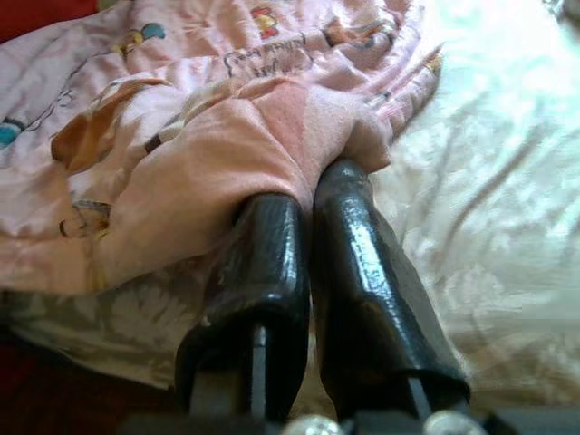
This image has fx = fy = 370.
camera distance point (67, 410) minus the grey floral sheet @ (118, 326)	329 mm
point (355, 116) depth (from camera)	95 mm
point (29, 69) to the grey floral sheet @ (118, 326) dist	482 mm
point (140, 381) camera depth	594 mm
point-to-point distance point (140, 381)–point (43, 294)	230 mm
